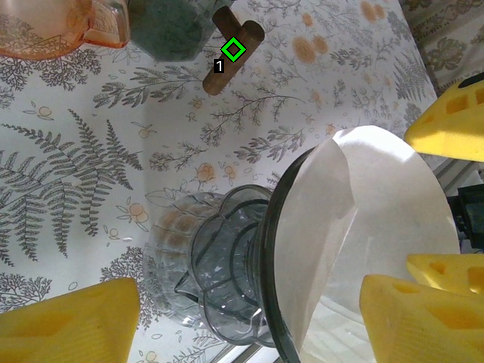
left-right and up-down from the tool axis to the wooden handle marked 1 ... 12 mm left, then 65 mm up
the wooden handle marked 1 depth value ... 236 mm
